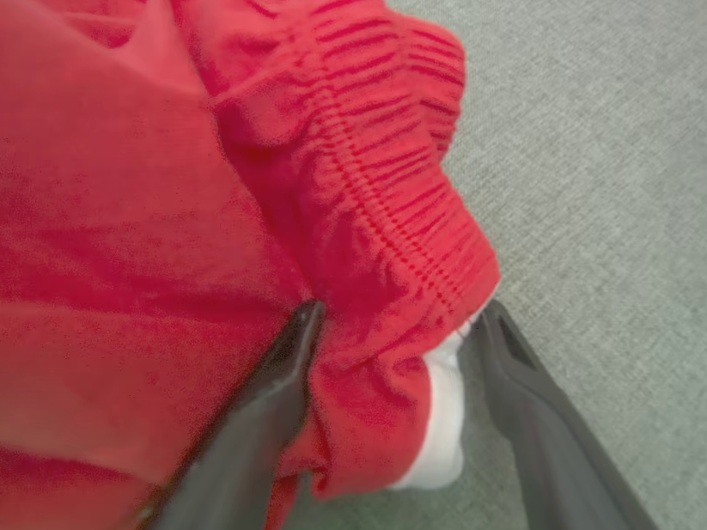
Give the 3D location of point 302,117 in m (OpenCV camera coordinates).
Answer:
(-0.009, -0.027, 0.078)

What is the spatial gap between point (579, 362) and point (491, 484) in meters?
0.037

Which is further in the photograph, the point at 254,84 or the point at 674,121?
the point at 674,121

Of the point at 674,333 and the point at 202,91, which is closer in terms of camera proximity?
the point at 202,91

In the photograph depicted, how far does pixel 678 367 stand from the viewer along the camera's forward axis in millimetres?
95

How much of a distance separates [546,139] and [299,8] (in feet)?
0.277

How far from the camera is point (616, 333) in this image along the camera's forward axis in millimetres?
99

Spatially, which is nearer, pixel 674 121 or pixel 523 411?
pixel 523 411

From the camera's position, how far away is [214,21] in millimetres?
80

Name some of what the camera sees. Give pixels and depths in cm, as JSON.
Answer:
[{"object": "ribbed elastic waistband", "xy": [377, 189], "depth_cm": 8.1}]

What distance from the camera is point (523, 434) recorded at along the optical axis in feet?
0.233

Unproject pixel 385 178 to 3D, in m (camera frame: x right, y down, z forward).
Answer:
(0.006, -0.017, 0.081)

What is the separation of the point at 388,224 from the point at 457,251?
0.62 inches

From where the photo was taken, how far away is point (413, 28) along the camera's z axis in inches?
3.37

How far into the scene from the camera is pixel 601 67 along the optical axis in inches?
5.50

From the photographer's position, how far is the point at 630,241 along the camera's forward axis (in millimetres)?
110

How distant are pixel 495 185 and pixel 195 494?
0.104m

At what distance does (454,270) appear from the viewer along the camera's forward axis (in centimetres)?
8.4
